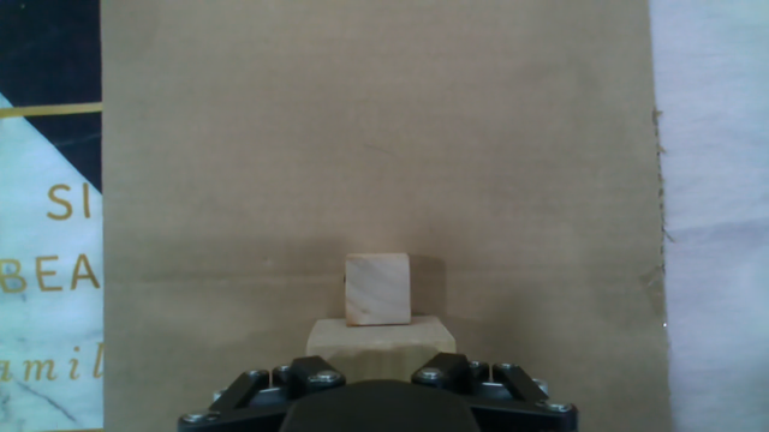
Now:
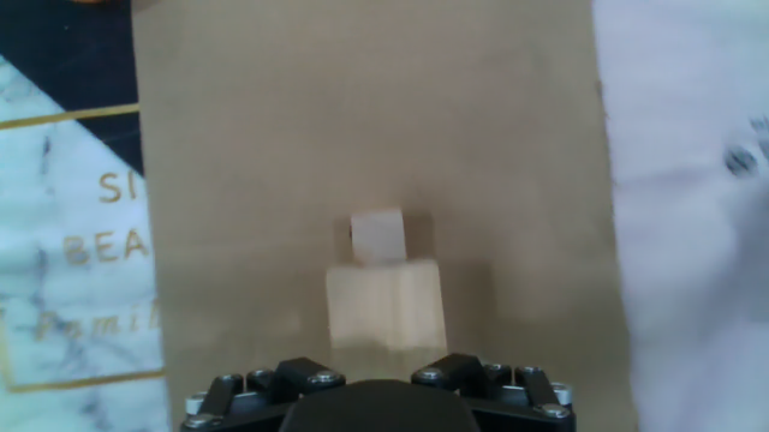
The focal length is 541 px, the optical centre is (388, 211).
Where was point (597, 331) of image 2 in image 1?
[639, 414]
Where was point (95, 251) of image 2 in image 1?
[35, 278]
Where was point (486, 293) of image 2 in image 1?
[506, 358]
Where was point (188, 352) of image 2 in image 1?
[137, 409]
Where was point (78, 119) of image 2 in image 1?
[28, 117]
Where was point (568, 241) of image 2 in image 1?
[609, 301]
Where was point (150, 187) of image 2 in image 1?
[107, 205]
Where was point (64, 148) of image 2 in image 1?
[9, 150]
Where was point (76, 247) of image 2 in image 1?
[12, 272]
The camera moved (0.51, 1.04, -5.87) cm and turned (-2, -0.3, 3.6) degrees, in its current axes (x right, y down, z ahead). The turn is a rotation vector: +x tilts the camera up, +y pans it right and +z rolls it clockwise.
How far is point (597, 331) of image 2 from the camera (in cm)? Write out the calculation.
Same point in image 1: (639, 414)
Lens distortion: small
Corrected for the turn = (639, 414) rotated by (2, 0.3, -3.6) degrees = (651, 377)
Disparity in x = 651 - 597 = 54 px
Pixels from centre = 651 - 388 = 263 px
Depth = (focal length * move right - pixels from centre * move ahead) / disparity = (541 * 0.51 - 263 * (-5.87)) / 54 = (275.91 - (-1543.81)) / 54 = 1819.72 / 54 = 33.7 cm
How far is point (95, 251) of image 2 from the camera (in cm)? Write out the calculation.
Same point in image 1: (35, 278)
Lens distortion: small
Corrected for the turn = (35, 278) rotated by (2, 0.3, -3.6) degrees = (45, 280)
Disparity in x = 45 - 95 = -50 px
Pixels from centre = 45 - 388 = -343 px
Depth = (focal length * move right - pixels from centre * move ahead) / disparity = (541 * 0.51 - (-343) * (-5.87)) / (-50) = (275.91 - 2013.41) / (-50) = -1737.5 / (-50) = 34.8 cm
